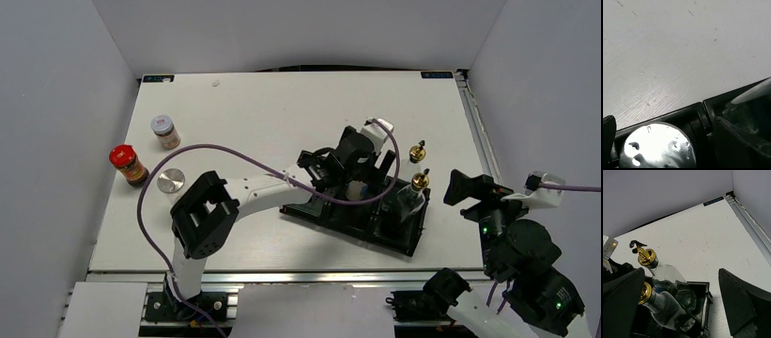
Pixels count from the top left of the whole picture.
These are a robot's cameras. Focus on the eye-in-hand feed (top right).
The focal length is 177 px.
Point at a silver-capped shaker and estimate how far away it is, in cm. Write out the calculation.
Pixel: (658, 161)
Edges: (618, 166), (696, 160)
Apparent size = √((696 - 618)² + (166 - 160)²) = 78 px
Physical size ≈ 5.5 cm
Distance from the camera = focal length × physical size / apparent size = 177 × 5.5 / 78 = 12.5 cm
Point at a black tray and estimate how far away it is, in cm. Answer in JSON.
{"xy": [688, 113], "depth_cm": 20.8}
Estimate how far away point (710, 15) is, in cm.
32.3
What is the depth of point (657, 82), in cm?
29.5
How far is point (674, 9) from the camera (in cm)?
32.5
